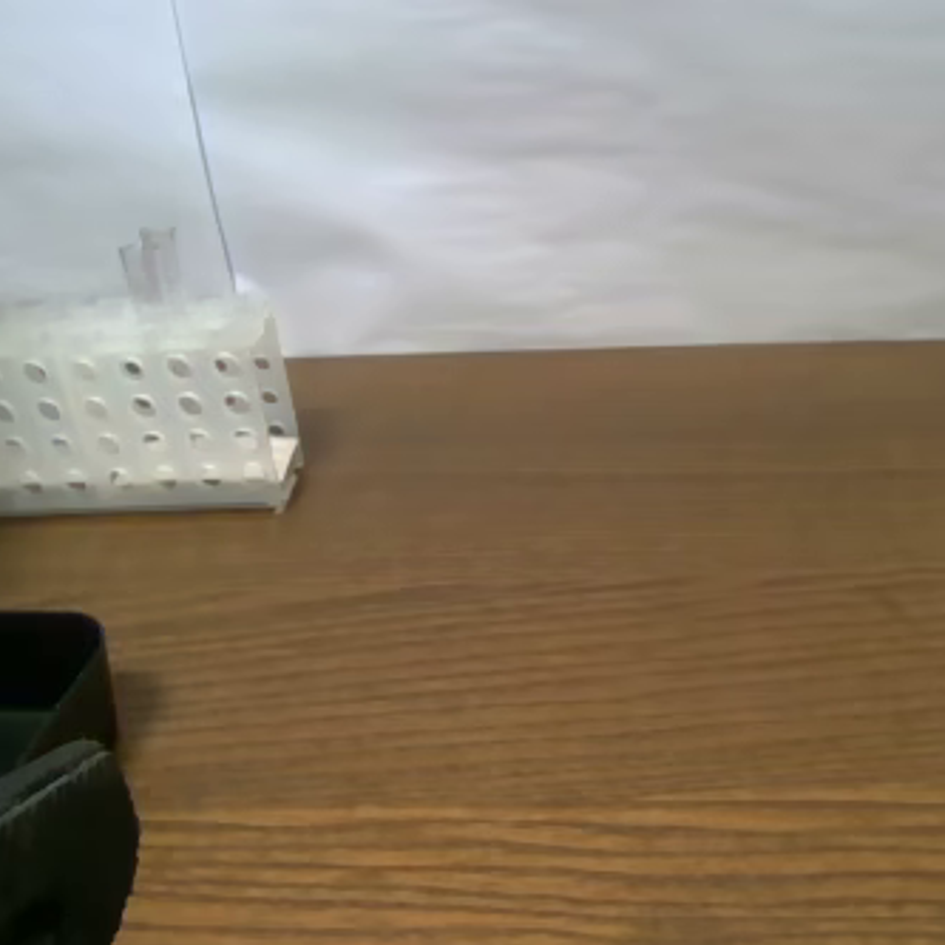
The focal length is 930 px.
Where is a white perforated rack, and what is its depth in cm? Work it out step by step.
Pixel: (66, 407)
Edges: (75, 303), (83, 512)
Size in pixels = √((83 - 75)² + (512 - 303)²) = 209 px
Real size ≈ 10.3 cm
Depth = focal length × real size / size in pixels = 930 × 10.3 / 209 = 45.8 cm
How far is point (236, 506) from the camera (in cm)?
46.6
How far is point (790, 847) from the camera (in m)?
0.289
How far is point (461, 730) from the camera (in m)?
0.333
